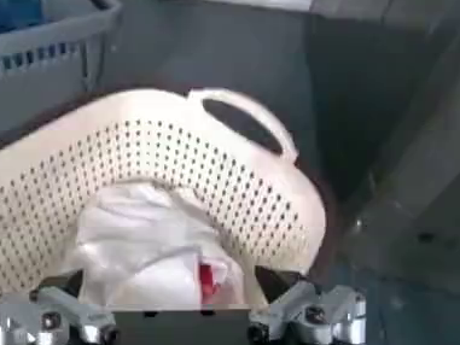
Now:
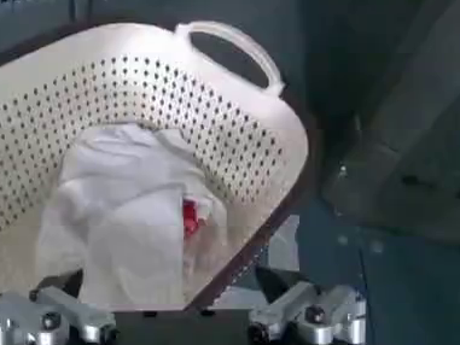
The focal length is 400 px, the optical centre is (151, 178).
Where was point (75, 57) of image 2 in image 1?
[90, 123]
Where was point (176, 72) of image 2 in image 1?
[189, 135]
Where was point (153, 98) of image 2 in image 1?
[166, 157]
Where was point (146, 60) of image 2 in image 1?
[159, 123]
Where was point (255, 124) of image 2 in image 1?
[270, 188]
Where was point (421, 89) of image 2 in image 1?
[434, 153]
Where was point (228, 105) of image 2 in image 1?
[242, 168]
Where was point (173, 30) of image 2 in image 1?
[186, 96]
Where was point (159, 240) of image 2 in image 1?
[177, 306]
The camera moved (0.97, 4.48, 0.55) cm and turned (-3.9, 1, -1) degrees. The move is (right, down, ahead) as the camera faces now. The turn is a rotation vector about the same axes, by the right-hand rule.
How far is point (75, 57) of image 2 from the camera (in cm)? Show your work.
Match in image 1: (90, 123)
Lens distortion: small
Without the rotation = (90, 123) rotated by (3.9, -1, 1) degrees = (83, 94)
Shift in y = 94 - 57 = 37 px
Pixels from centre = 94 - 178 = -84 px
Depth = (focal length * move down - pixels from centre * move ahead) / shift = (400 * 4.48 - (-84) * 0.55) / 37 = (1792 - (-46.2)) / 37 = 1838.2 / 37 = 49.7 cm
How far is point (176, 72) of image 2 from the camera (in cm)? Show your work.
Match in image 1: (189, 135)
Lens distortion: small
Without the rotation = (189, 135) rotated by (3.9, -1, 1) degrees = (183, 108)
Shift in y = 108 - 72 = 36 px
Pixels from centre = 108 - 178 = -70 px
Depth = (focal length * move down - pixels from centre * move ahead) / shift = (400 * 4.48 - (-70) * 0.55) / 36 = (1792 - (-38.5)) / 36 = 1830.5 / 36 = 50.8 cm
